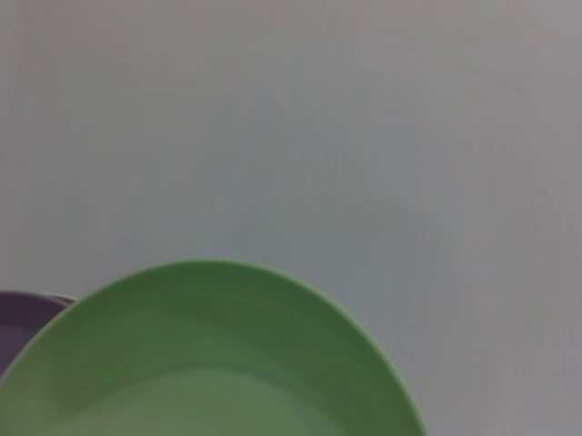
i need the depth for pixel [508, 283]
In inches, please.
About 20.9in from the camera.
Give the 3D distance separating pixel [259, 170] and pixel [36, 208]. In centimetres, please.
Just about 24.7cm.
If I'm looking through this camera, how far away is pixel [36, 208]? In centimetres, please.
60.4cm.
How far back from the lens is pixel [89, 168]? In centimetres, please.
I'd say 60.6cm.
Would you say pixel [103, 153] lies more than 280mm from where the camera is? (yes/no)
Yes.
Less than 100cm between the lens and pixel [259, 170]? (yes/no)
Yes.
